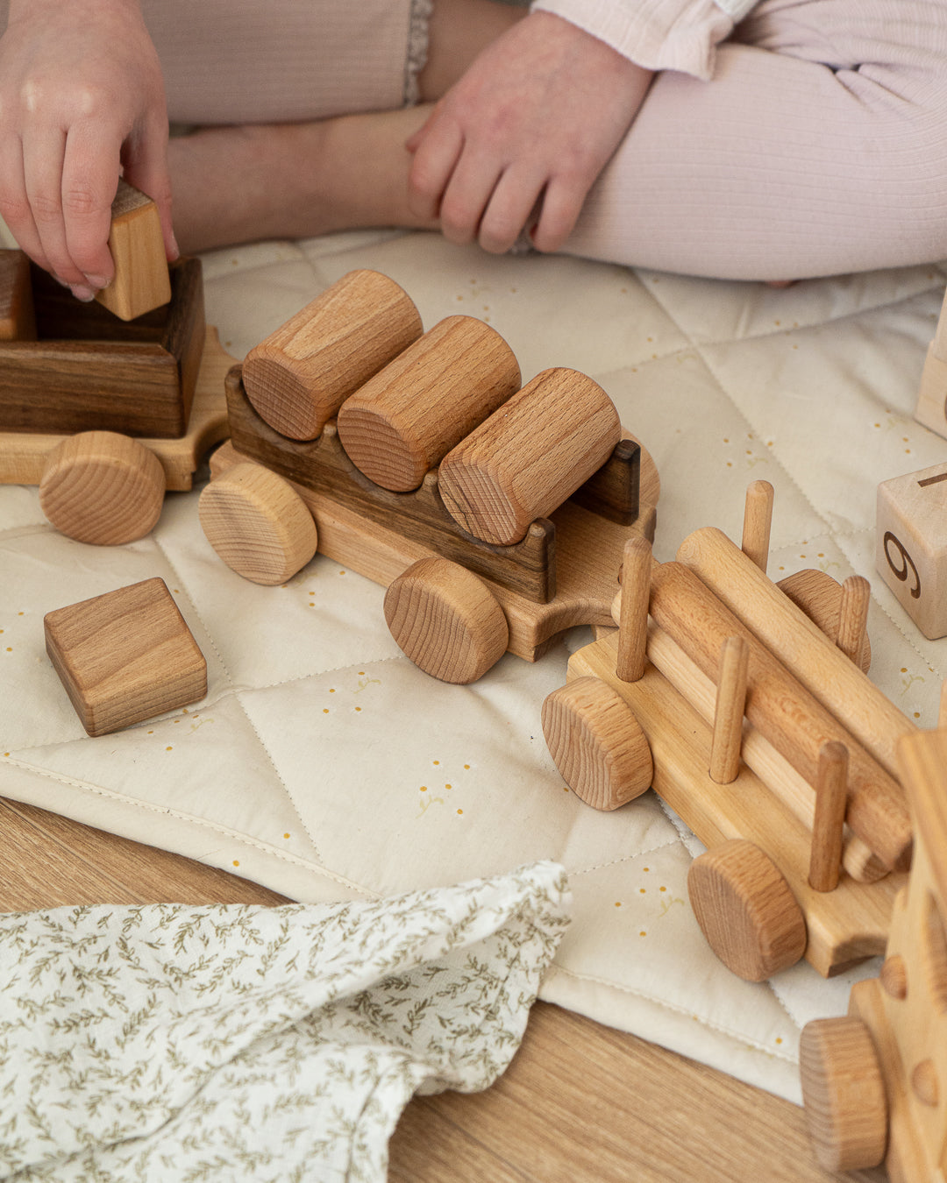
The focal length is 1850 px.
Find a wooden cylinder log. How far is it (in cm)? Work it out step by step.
Location: (784, 707)
Edges: (653, 570), (909, 854)
Size in the image = √((909 − 653)² + (854 − 570)²) = 382 px
Actual size ≈ 11.2 cm
Depth = focal length × actual size ÷ size in the image = 1850 × 11.2 ÷ 382 = 54.2 cm
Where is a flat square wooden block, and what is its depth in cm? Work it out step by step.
Location: (125, 656)
Edges: (46, 641), (206, 672)
Size in the image = √((206 − 46)² + (672 − 641)²) = 163 px
Actual size ≈ 5.4 cm
Depth = focal length × actual size ÷ size in the image = 1850 × 5.4 ÷ 163 = 61.3 cm
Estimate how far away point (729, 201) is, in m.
0.754
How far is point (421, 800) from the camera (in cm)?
59.4
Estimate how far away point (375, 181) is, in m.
0.802
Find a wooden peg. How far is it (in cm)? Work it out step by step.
Location: (426, 401)
Edges: (355, 465), (500, 337)
Size in the image = √((500 − 355)² + (465 − 337)²) = 193 px
Actual size ≈ 6.4 cm
Depth = focal length × actual size ÷ size in the image = 1850 × 6.4 ÷ 193 = 61.3 cm
